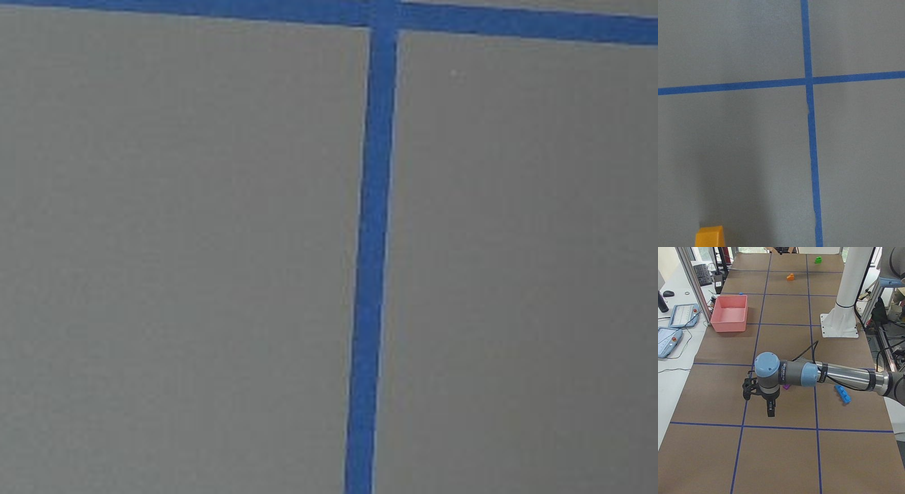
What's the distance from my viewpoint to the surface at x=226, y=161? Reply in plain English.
Looks like 0.376 meters.
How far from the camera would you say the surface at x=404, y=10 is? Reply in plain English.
Its depth is about 0.372 meters.
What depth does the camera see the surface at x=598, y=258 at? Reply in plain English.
The surface at x=598, y=258 sits about 0.367 meters away.
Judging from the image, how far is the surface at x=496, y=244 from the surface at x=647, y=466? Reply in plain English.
Best guess: 0.096 meters.
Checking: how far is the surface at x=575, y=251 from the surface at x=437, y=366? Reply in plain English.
Estimated: 0.064 meters.
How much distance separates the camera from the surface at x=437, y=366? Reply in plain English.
Depth: 0.371 meters.
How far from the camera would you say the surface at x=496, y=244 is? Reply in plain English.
Depth: 0.370 meters.
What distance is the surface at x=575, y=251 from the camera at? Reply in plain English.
Close to 0.368 meters.
